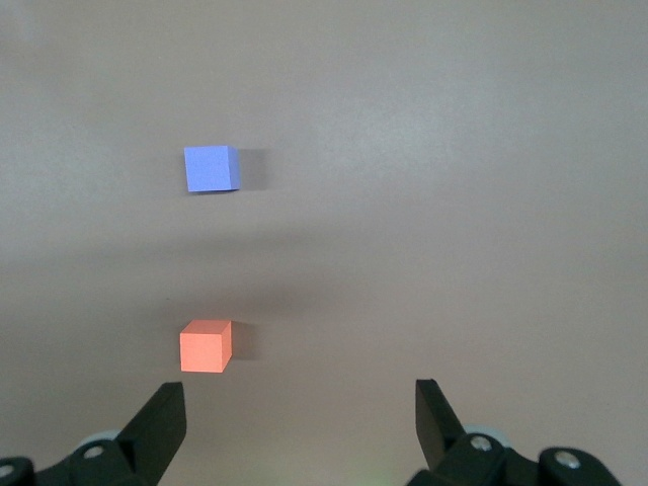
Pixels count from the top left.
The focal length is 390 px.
Q1. If the photo were flipped vertically, which side would the orange block @ x=206, y=344 be on, left or right?
A1. left

Q2. Cutting the print down the middle and keeping only the left piece, would you still have most of the orange block @ x=206, y=344?
A2. yes

Q3. If the purple block @ x=212, y=168 were pushed farther away from the gripper in the camera view, which side of the gripper would it end up on, right or left?
A3. left

